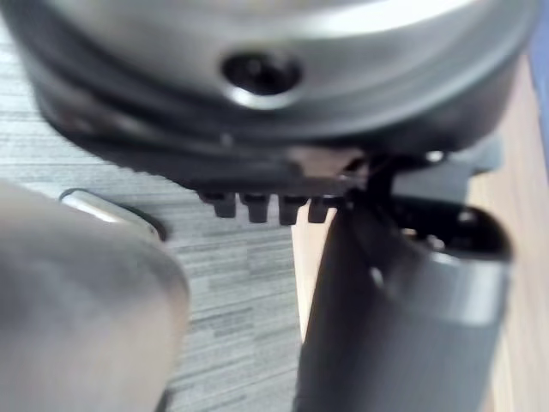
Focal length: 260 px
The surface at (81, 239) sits 9 centimetres from the camera.
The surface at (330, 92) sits 4 centimetres from the camera.
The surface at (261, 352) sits 63 centimetres from the camera.
